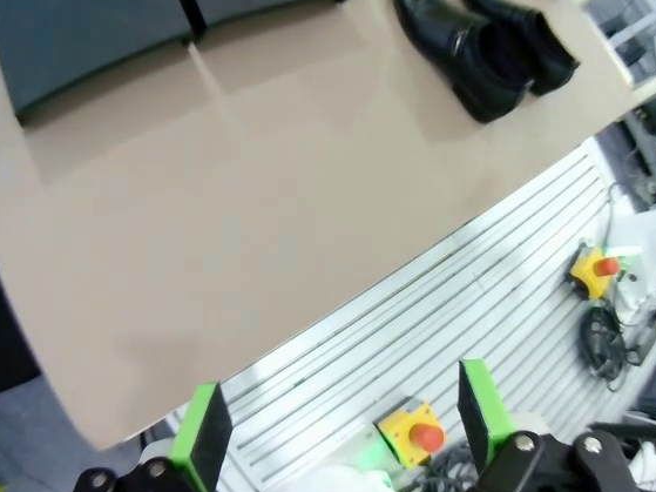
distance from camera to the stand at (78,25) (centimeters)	35.6
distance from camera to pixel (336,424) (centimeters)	58.4
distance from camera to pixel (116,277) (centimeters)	40.3
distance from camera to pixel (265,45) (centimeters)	50.4
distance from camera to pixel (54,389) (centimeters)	36.1
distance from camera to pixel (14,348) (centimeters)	77.2
